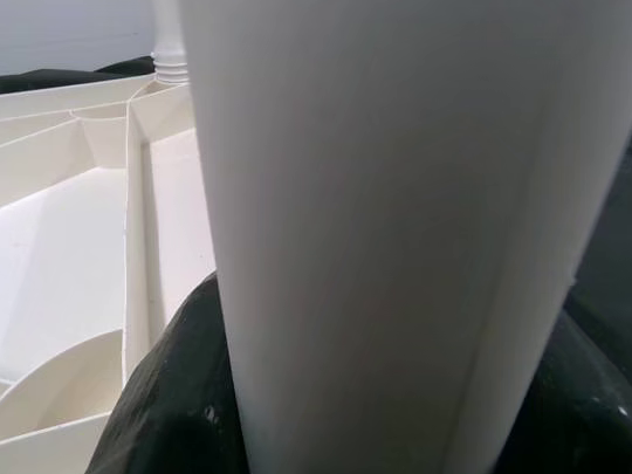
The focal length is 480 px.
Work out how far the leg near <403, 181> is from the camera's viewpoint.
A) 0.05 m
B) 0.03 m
A
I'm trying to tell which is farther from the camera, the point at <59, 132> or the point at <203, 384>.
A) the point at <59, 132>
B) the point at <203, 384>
A
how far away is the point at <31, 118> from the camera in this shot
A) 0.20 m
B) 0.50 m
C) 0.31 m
C
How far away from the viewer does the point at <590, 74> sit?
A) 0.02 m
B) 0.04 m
B
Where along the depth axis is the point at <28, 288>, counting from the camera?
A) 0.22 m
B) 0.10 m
A
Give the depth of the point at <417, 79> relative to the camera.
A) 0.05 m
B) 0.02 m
A
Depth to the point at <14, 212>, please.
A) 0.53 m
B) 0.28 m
B
